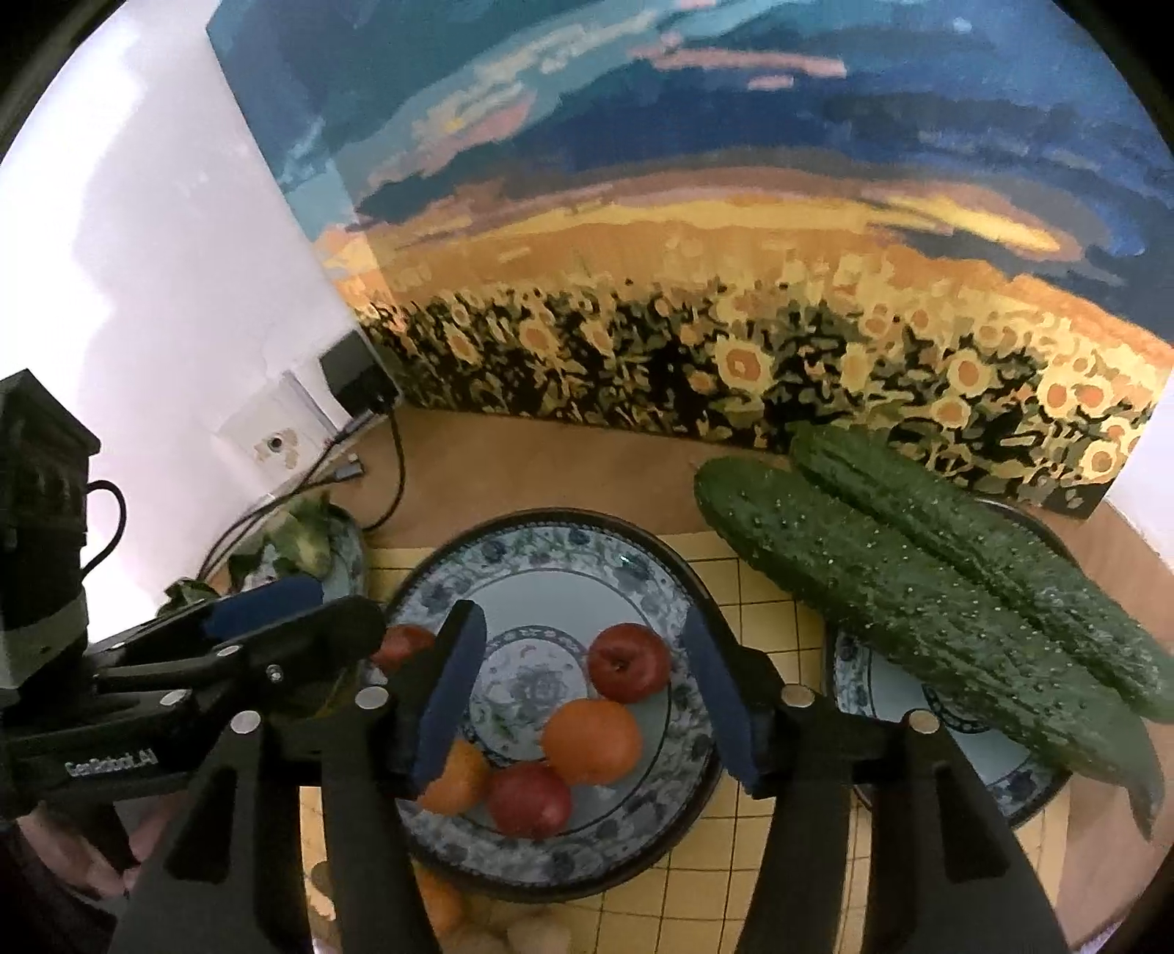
Prompt: distance camera the small plate at (x=552, y=577)
Report lengths in inches. Return JSON.
Response: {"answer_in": 8.4}

Prompt: Quick check: width of the apple at (x=629, y=660) (inches)? Return JSON.
Response: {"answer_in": 1.2}

Prompt: How far from the camera would you say the cucumber at (x=825, y=551) is (inches)? Return JSON.
Response: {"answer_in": 5.2}

Prompt: Depth of the apple at (x=629, y=660) from the viewer (inches)? Return JSON.
Response: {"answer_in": 5.9}

